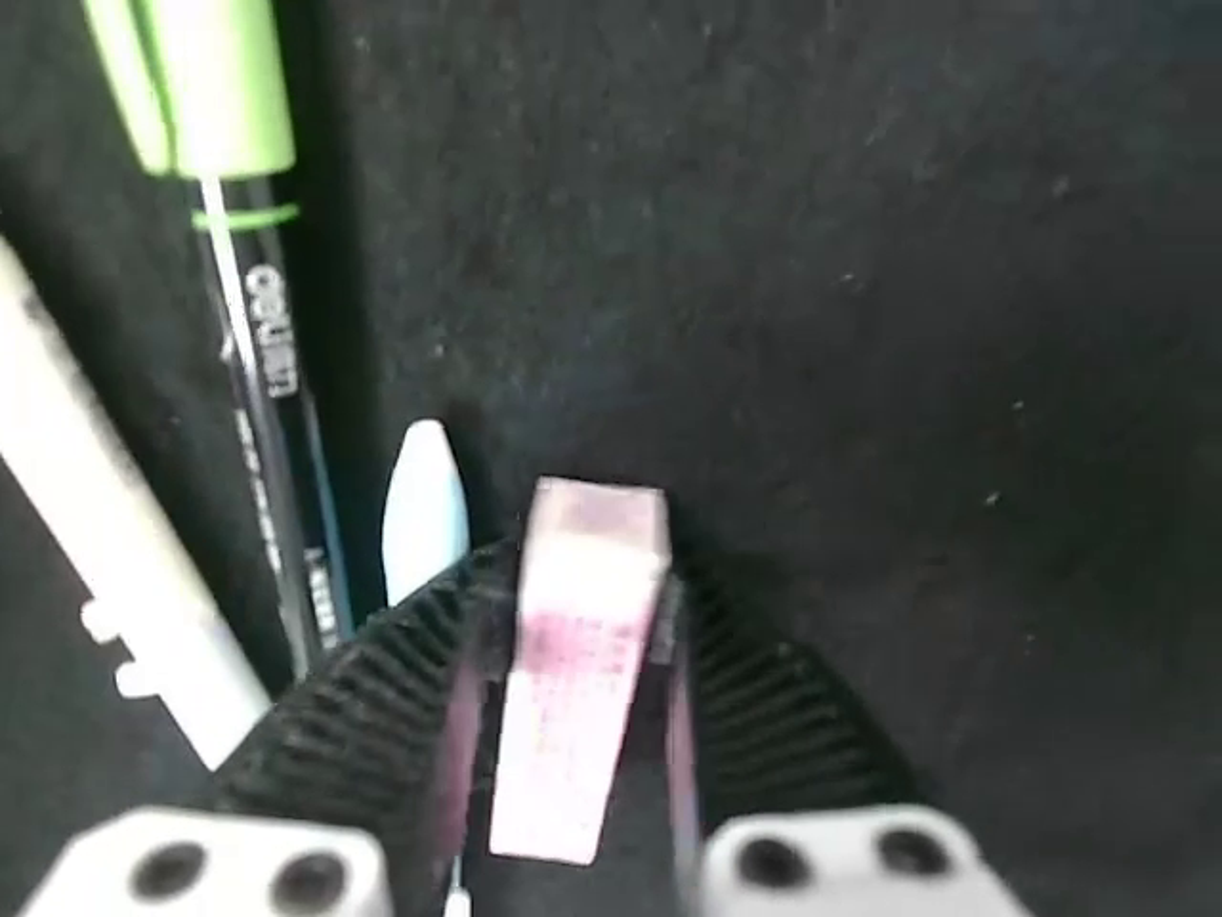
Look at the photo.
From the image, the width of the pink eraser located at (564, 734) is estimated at 1.8 cm.
